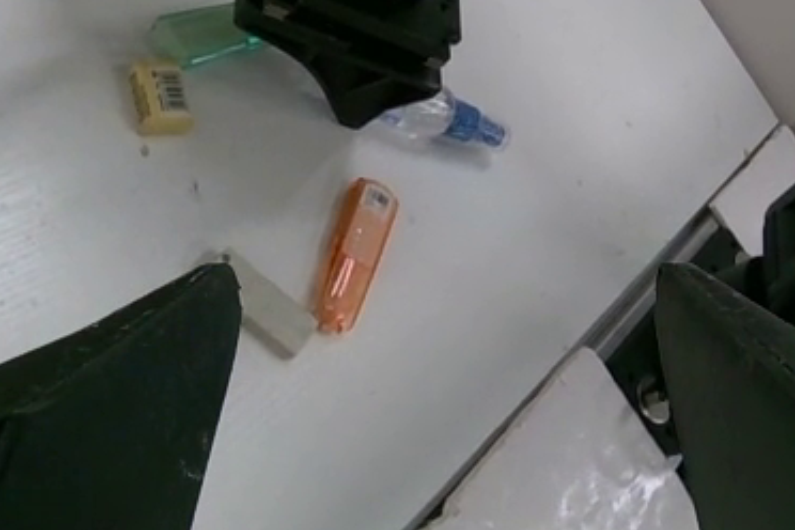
> For the yellowish eraser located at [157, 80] to switch to the other side of the gripper, must it move right or left in the camera's view?
right
> Which side of the image centre has room free of the yellowish eraser, left or right?
right
